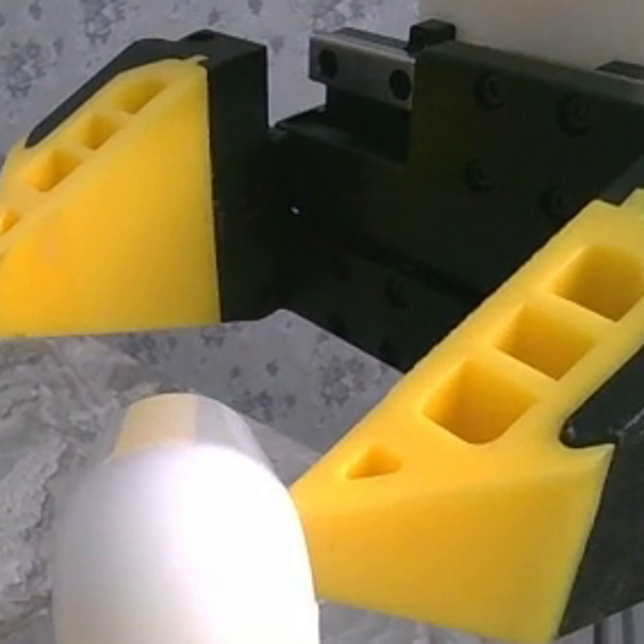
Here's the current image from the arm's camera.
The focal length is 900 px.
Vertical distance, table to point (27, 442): 0 millimetres
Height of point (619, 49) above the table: 344 millimetres
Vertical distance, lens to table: 348 millimetres
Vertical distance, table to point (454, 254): 302 millimetres
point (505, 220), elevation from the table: 313 millimetres
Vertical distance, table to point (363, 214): 298 millimetres
